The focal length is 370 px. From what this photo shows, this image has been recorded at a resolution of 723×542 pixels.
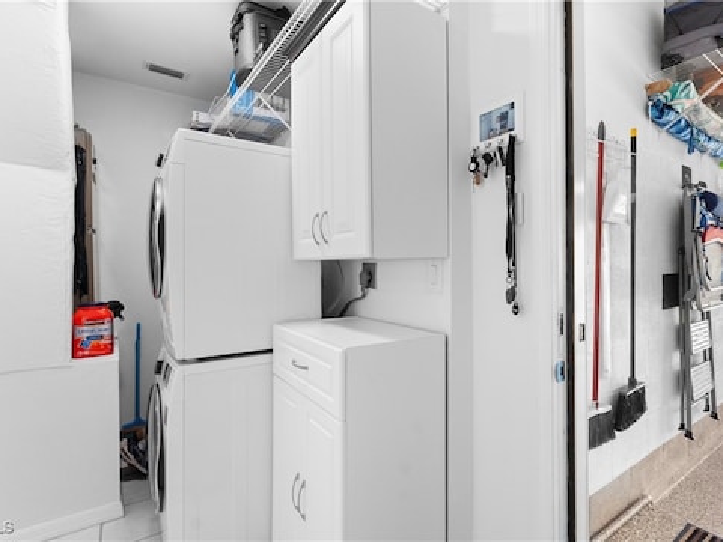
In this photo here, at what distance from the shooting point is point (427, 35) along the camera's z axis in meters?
1.28

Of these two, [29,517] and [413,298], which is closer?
[413,298]

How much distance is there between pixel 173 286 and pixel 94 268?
1845 millimetres

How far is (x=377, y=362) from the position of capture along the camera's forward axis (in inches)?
46.9

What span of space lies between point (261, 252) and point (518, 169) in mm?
1156

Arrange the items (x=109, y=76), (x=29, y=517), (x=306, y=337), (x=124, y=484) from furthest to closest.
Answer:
(x=109, y=76) → (x=124, y=484) → (x=29, y=517) → (x=306, y=337)

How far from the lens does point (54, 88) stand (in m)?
2.03

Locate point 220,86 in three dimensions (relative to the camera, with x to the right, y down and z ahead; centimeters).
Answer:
(-114, -154, 324)

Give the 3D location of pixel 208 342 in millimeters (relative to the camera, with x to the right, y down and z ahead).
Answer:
(-616, 296, 1622)

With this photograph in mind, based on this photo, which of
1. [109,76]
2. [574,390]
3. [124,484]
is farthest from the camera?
[109,76]

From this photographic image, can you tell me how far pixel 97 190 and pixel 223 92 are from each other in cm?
127

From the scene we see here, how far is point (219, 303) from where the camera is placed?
165 cm

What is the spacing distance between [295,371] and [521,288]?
896 millimetres

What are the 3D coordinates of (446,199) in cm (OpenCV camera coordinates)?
(32, -26, 130)

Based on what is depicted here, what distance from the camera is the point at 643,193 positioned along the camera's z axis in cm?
175

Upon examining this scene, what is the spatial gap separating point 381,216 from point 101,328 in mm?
1796

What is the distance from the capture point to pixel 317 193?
1.49 meters

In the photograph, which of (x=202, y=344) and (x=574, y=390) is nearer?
(x=574, y=390)

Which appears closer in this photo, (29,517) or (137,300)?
(29,517)

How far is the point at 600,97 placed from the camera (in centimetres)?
157

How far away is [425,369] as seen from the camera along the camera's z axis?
1.26 metres

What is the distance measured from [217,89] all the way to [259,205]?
2.13 meters

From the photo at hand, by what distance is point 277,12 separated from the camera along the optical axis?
2.15 metres
